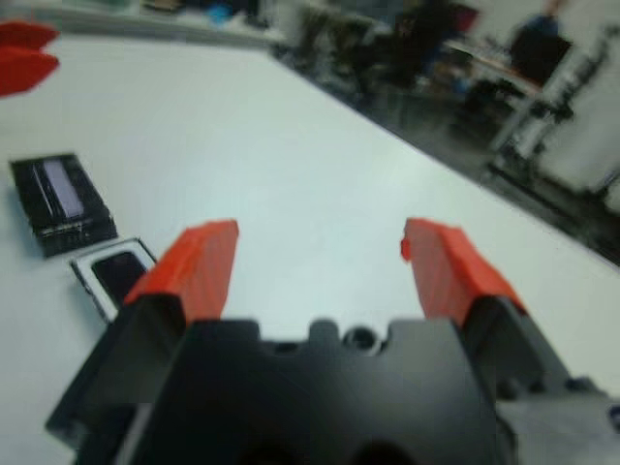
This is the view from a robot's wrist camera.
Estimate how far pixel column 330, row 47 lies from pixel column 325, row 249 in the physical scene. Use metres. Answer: 3.20
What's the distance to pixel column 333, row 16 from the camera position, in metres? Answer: 2.68
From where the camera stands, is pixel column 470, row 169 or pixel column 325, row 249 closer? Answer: pixel column 325, row 249
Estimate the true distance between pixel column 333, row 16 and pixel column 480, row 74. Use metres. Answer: 1.60
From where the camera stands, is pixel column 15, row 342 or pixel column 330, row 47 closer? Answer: pixel column 15, row 342
